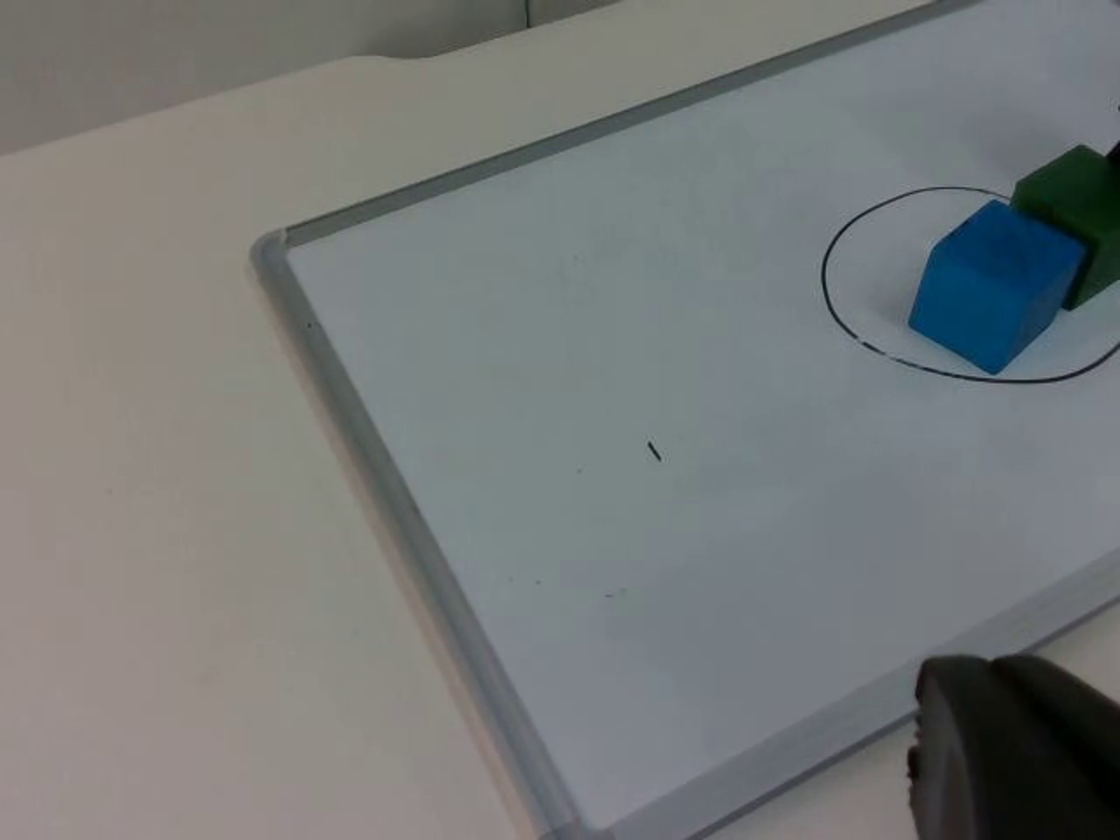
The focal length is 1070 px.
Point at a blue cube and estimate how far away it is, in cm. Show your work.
Location: (998, 280)
Edge pixels: (957, 352), (1028, 218)
Span in the image = sqrt((1028 - 957)**2 + (352 - 218)**2) = 152 px
Actual span ~ 6.7 cm
Depth = focal length * actual span / span in the image = 1070 * 6.7 / 152 = 47.2 cm
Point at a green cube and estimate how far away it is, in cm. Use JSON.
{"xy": [1071, 193], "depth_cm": 50.5}
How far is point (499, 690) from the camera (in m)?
0.416
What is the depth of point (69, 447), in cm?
50.8
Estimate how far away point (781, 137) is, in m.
0.636
